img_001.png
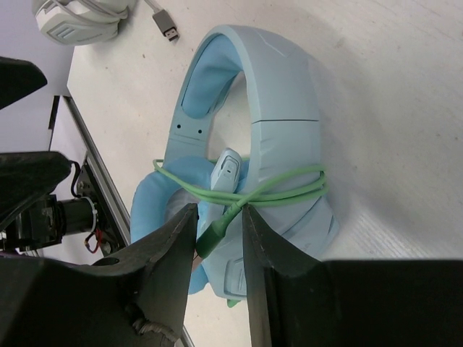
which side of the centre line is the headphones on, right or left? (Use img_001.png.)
Left.
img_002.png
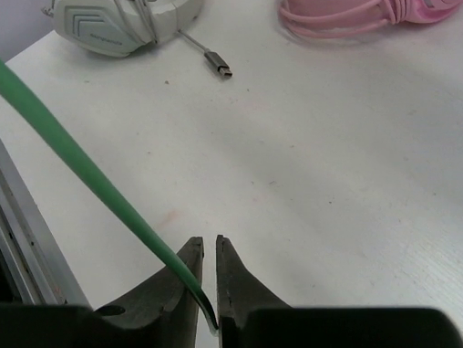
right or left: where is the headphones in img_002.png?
Right.
